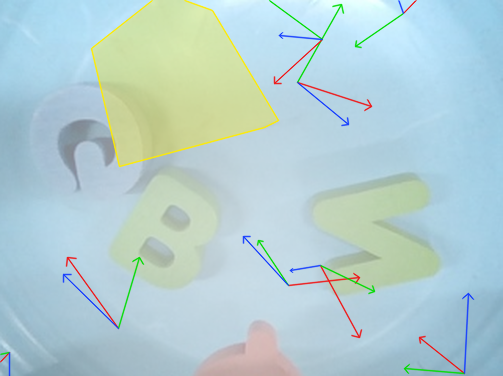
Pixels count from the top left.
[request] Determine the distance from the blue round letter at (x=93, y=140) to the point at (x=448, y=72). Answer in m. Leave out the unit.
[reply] 0.096
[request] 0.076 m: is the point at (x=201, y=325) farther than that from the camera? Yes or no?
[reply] yes
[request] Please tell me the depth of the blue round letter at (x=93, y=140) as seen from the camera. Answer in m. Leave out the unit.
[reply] 0.166
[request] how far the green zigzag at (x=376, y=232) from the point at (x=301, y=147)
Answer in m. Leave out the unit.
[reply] 0.031
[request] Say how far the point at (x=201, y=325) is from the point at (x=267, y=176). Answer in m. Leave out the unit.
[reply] 0.051
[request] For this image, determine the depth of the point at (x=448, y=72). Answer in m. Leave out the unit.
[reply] 0.154
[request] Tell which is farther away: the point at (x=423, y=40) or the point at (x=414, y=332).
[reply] point at (x=414, y=332)
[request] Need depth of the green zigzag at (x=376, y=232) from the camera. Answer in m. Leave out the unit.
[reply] 0.162
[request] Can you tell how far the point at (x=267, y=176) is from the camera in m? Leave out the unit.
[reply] 0.168
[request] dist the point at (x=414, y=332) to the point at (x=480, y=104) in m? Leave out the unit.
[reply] 0.069
